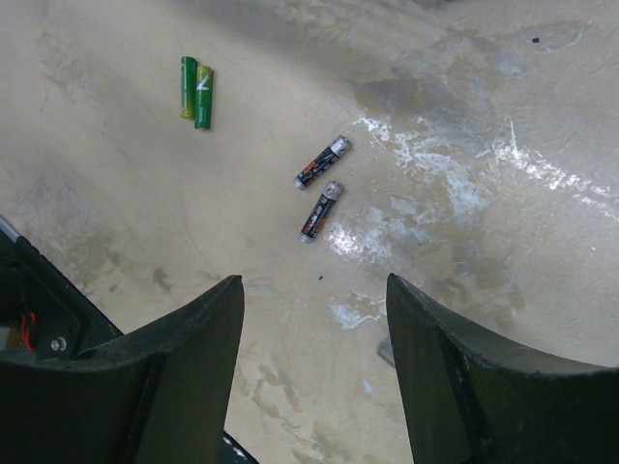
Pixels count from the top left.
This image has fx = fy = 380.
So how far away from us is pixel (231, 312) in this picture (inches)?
5

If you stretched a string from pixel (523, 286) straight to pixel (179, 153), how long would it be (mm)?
252

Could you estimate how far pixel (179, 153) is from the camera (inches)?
12

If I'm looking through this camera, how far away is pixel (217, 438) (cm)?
11

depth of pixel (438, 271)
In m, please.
0.22

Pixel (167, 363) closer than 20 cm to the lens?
Yes.

